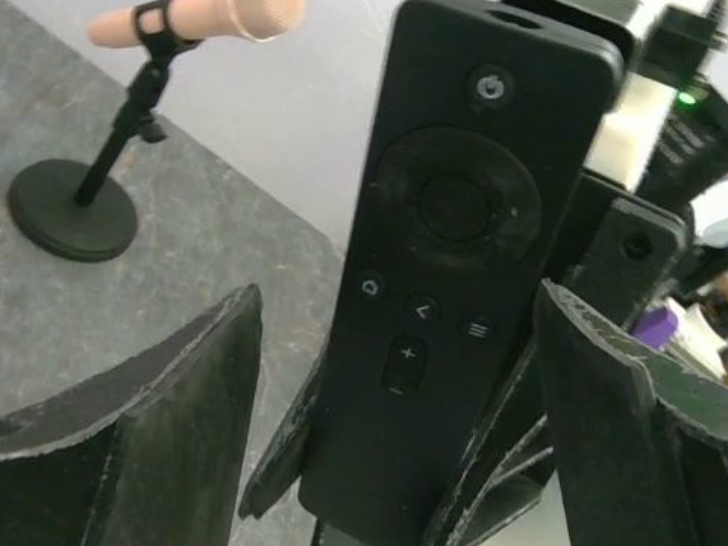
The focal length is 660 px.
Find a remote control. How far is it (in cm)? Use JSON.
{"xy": [502, 79], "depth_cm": 11.5}
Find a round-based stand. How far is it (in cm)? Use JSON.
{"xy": [82, 234], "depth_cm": 58.9}
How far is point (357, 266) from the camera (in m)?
0.14
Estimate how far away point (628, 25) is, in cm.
16.2
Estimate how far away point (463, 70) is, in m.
0.12
